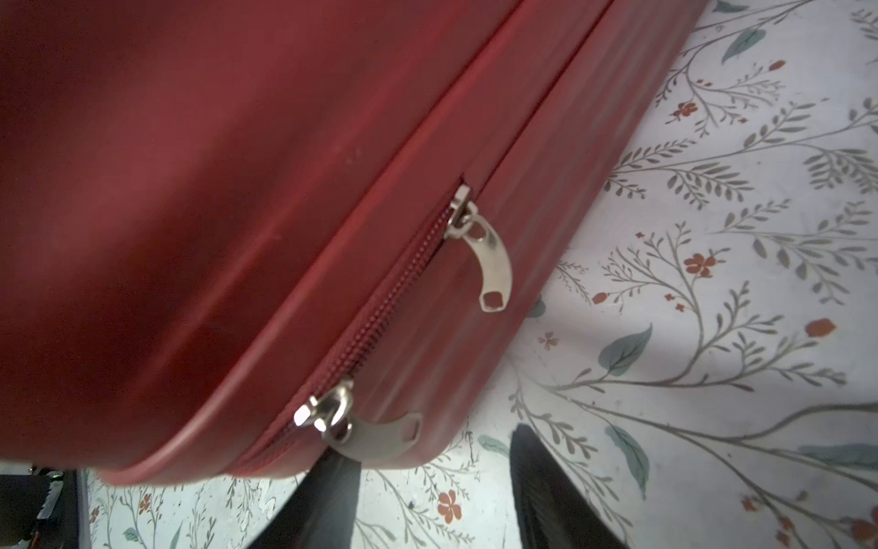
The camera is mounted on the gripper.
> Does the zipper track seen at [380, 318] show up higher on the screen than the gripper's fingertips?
yes
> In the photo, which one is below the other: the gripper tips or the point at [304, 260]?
the gripper tips
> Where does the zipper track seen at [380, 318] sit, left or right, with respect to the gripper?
left
